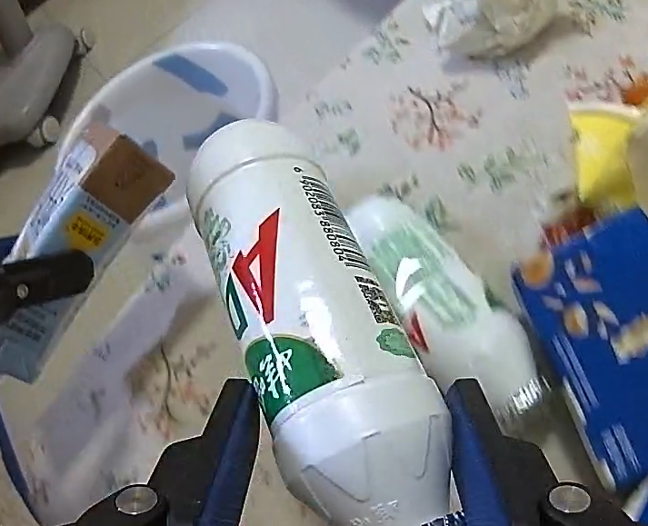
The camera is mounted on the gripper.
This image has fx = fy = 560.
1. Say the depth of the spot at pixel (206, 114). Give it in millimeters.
501
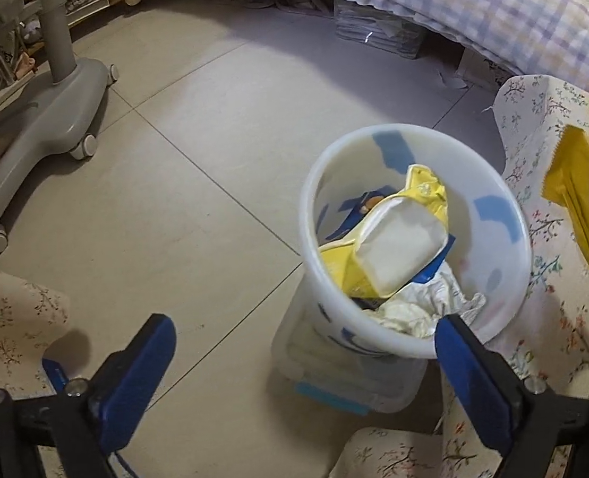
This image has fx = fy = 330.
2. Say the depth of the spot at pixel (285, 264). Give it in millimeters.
532
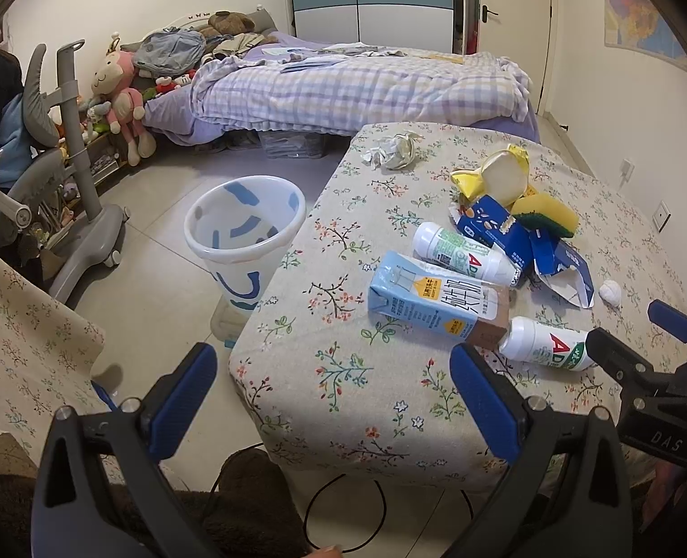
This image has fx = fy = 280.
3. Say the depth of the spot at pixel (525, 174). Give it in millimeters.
289
